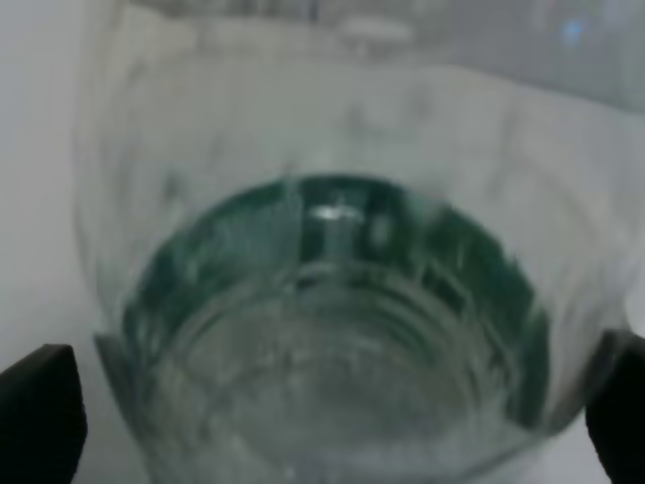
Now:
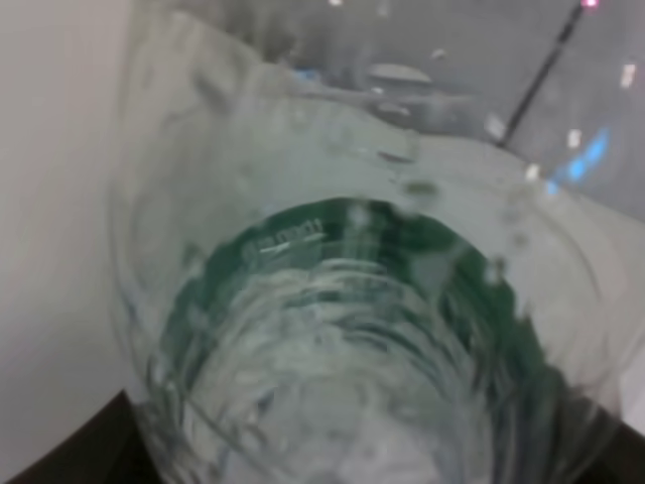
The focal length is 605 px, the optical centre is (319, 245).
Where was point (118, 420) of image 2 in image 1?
on the gripper
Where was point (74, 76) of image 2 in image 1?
out of view
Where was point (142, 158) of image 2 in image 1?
out of view
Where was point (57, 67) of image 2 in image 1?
out of view
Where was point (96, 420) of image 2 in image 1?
on the gripper
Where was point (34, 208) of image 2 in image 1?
out of view
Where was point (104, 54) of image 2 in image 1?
out of view
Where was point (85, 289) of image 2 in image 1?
out of view
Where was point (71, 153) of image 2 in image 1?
out of view
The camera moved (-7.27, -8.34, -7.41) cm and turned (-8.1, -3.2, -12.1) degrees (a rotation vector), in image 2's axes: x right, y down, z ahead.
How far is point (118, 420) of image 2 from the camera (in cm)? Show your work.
Same point in image 1: it moves with the camera, so can't triangulate
Depth ≈ 10.8 cm
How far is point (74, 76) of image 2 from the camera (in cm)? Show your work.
Same point in image 1: out of view, so can't triangulate
Depth ≈ 30.6 cm
